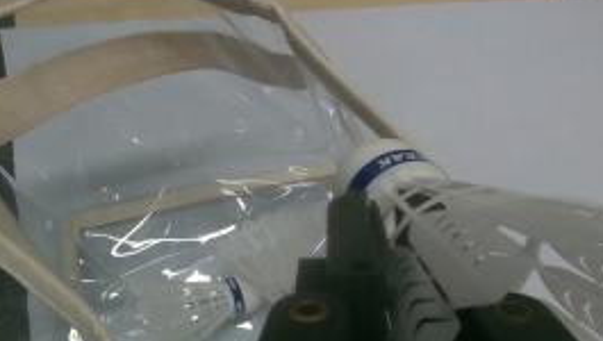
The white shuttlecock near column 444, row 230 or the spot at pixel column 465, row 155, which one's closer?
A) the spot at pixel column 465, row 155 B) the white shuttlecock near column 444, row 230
B) the white shuttlecock near column 444, row 230

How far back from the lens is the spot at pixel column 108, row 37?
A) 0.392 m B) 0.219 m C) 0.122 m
A) 0.392 m

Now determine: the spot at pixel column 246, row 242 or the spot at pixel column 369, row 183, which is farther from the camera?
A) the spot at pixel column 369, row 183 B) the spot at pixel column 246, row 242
B) the spot at pixel column 246, row 242

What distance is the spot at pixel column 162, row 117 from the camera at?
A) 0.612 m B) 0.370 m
B) 0.370 m

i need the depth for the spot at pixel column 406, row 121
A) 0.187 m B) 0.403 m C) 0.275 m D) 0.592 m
B) 0.403 m

